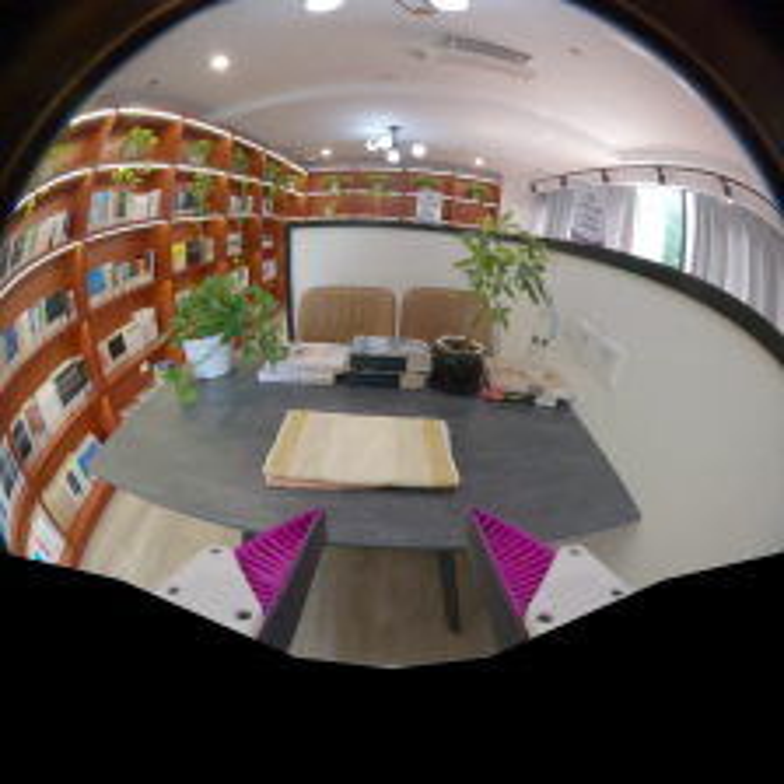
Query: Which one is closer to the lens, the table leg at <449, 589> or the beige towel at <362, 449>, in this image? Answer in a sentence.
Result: The table leg at <449, 589> and the beige towel at <362, 449> differ in depth, and the closer of them is the beige towel.
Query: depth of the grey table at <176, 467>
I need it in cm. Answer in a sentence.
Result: The estimated depth of the grey table at <176, 467> from the camera is 47.1 centimeters.
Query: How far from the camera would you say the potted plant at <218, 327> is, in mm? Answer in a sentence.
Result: From where the picture was taken, the potted plant at <218, 327> is about 713 millimeters away.
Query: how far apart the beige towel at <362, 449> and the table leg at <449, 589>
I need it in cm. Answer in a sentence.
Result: The distance from the beige towel at <362, 449> to the table leg at <449, 589> is 56.9 centimeters.
